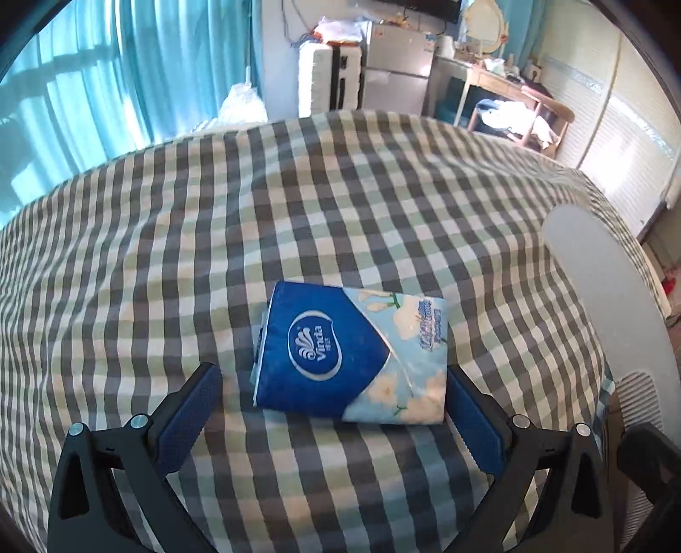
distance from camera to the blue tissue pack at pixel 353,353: 92 mm
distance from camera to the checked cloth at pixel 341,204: 147 mm
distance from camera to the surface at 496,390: 102 mm
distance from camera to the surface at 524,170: 180 mm
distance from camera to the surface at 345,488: 81 mm
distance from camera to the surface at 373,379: 89 mm
